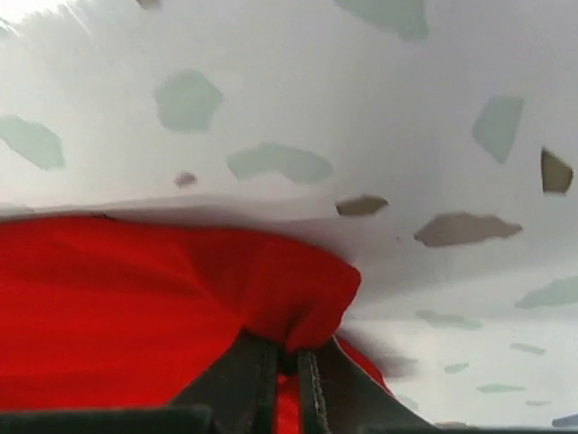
Operator question: is the red cloth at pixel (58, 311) to the gripper's left in this view?

yes

